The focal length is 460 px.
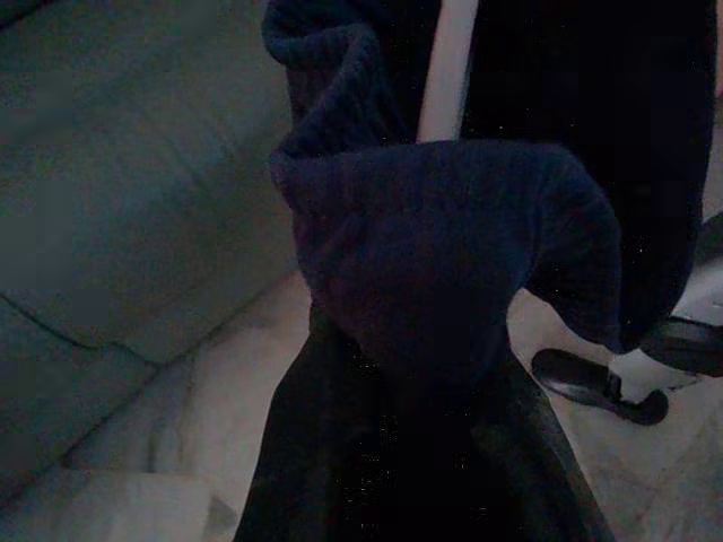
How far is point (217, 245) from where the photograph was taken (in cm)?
50.3

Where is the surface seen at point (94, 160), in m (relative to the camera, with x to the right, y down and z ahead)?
(-0.258, -0.105, 0.429)

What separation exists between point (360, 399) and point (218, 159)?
1.427ft

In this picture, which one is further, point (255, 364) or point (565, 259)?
point (255, 364)

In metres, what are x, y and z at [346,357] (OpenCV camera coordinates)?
(-0.003, 0.012, 0.064)

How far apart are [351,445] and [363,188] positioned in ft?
0.10

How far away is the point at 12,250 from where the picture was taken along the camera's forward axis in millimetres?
396

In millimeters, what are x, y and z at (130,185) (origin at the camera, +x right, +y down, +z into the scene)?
(-223, -81, 427)

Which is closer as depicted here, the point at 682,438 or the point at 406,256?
the point at 406,256

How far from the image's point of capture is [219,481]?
672 millimetres

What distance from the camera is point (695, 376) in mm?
464

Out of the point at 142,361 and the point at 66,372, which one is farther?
the point at 142,361

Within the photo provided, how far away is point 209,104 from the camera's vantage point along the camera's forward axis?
0.45 metres

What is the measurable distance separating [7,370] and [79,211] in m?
0.16

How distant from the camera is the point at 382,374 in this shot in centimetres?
6.2

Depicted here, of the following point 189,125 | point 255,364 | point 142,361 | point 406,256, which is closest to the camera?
point 406,256

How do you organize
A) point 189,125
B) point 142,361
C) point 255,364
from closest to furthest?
point 189,125 < point 142,361 < point 255,364

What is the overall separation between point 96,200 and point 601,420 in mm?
682

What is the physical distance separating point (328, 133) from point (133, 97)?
0.48 metres

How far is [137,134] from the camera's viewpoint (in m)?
0.44

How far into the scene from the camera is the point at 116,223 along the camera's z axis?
1.398 ft

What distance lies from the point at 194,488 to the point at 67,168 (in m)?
0.49

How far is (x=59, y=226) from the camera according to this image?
1.343ft
